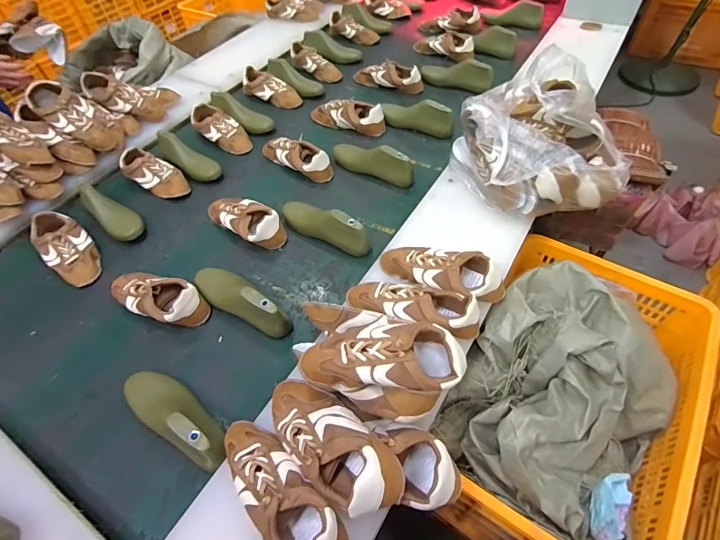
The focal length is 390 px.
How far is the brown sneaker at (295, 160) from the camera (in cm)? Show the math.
Edge pixels: (266, 143), (333, 176)
Actual span parallel to the image plane ≈ 20.7 cm
Apparent span = sqrt((333 - 266)^2 + (176 - 143)^2) = 75 px
Depth = focal length * actual span / apparent span = 390 * 20.7 / 75 = 107.6 cm
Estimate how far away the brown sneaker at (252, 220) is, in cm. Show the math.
Edge pixels: (211, 202), (286, 240)
Actual span parallel to the image plane ≈ 20.3 cm
Apparent span = sqrt((286 - 211)^2 + (240 - 202)^2) = 84 px
Depth = focal length * actual span / apparent span = 390 * 20.3 / 84 = 94.2 cm
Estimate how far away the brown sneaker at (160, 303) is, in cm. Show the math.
Edge pixels: (110, 290), (210, 306)
Actual span parallel to the image plane ≈ 21.1 cm
Apparent span = sqrt((210 - 110)^2 + (306 - 290)^2) = 101 px
Depth = focal length * actual span / apparent span = 390 * 21.1 / 101 = 81.5 cm
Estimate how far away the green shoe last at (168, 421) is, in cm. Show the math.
Edge pixels: (126, 379), (225, 456)
Actual span parallel to the image plane ≈ 20.8 cm
Apparent span = sqrt((225 - 126)^2 + (456 - 379)^2) = 125 px
Depth = focal length * actual span / apparent span = 390 * 20.8 / 125 = 64.9 cm
